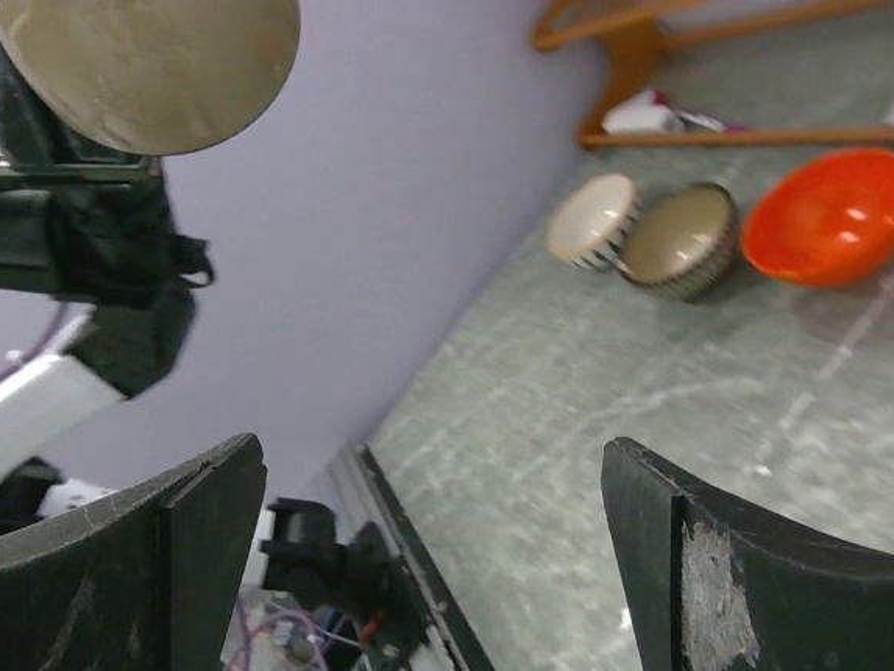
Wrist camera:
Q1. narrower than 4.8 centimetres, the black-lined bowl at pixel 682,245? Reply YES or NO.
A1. NO

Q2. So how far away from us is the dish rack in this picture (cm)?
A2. 76.9

